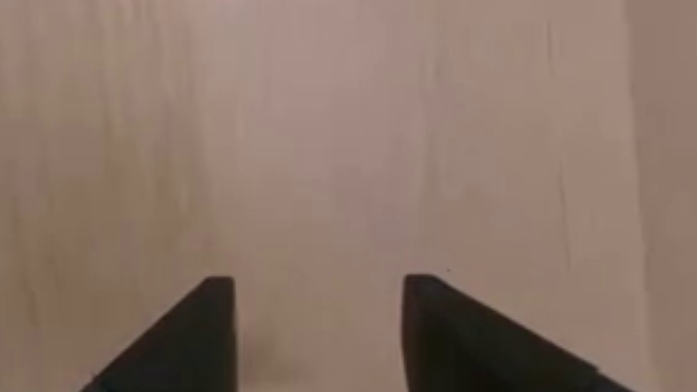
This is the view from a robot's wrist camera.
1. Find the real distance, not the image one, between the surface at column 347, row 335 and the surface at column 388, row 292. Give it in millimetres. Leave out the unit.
12
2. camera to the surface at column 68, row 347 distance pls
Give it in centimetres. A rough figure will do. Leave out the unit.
15
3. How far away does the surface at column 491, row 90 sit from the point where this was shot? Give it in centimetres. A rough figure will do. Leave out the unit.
16
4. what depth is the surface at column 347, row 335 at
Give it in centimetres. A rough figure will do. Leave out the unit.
16
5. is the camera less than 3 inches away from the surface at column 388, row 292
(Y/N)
N
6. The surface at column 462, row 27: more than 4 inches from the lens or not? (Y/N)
Y
